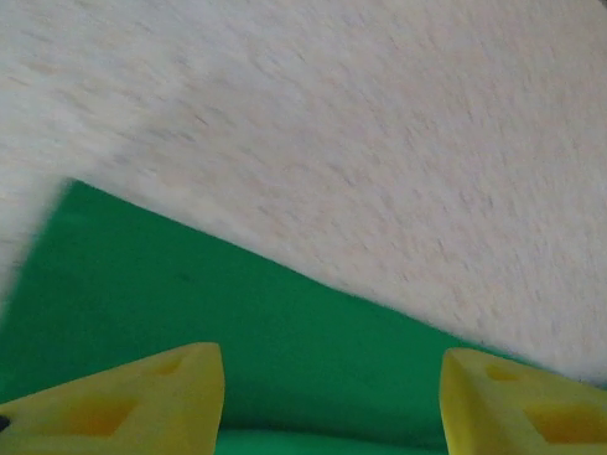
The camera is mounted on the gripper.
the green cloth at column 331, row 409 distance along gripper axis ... 0.103 m
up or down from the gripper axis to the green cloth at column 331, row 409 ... down
